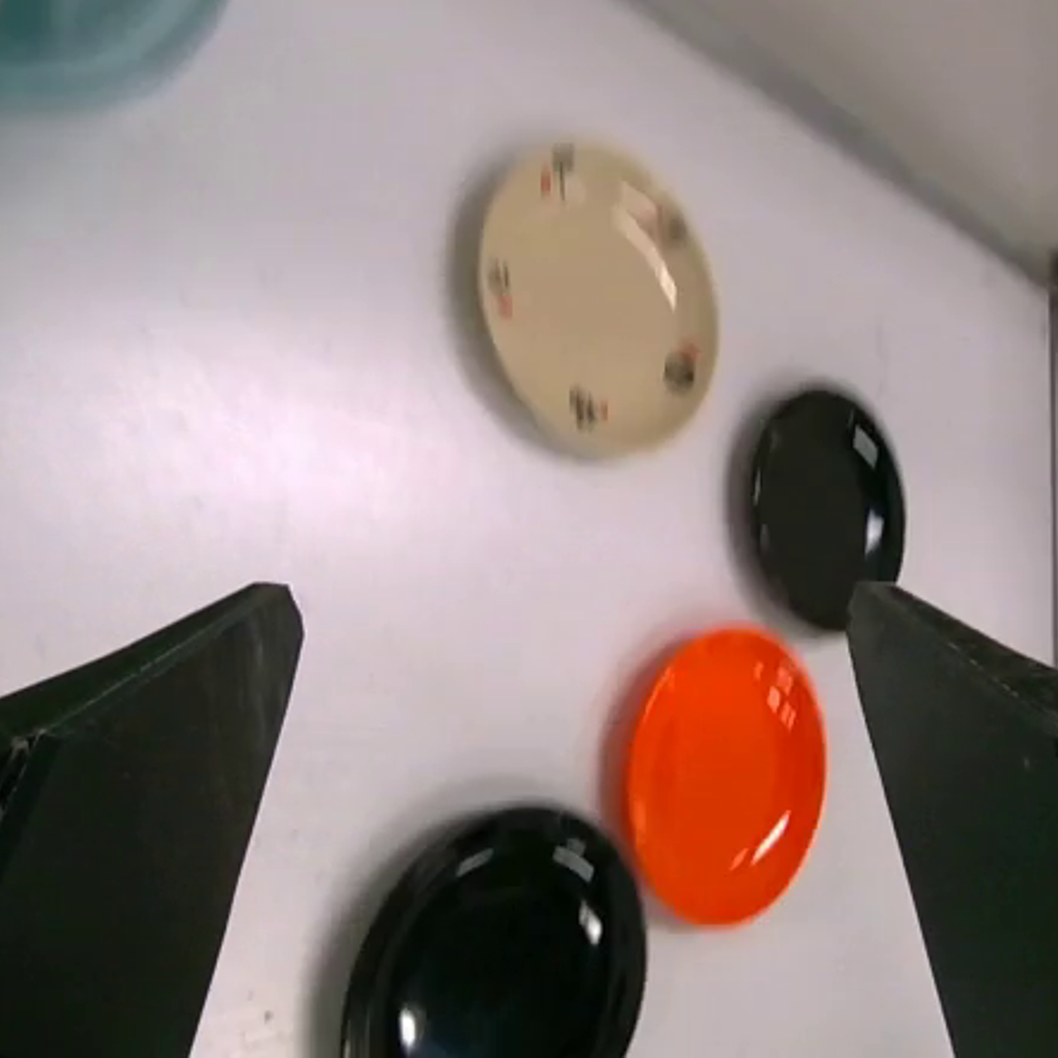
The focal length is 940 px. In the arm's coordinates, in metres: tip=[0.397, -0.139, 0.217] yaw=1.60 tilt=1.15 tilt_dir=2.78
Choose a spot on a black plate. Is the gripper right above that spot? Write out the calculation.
Black plate: pixel (506, 949)
Where the gripper would land: (163, 605)
Gap right in the picture ≈ 0.140 m
Gap up in the picture ≈ -0.142 m
Picture right, in the arm's axes = (cos(yaw), sin(yaw)) = (cos(1.60), sin(1.60)) = (-0.029, 1.000)
Picture up, in the arm's axes = (-sin(yaw), cos(yaw)) = (-1.000, -0.029)
Move = gap right × picture right + gap up × picture up = 0.140 × (-0.029, 1.000) + (-0.142) × (-1.000, -0.029) = (0.138, 0.144) m
Goal = tip + move = (0.397, -0.139) + (0.138, 0.144) = (0.535, 0.005) m
Length of the move = √(0.138² + 0.144²) = 0.199 m
Lined up (within 0.02 m)? 0.199 ≥ 0.02, so no
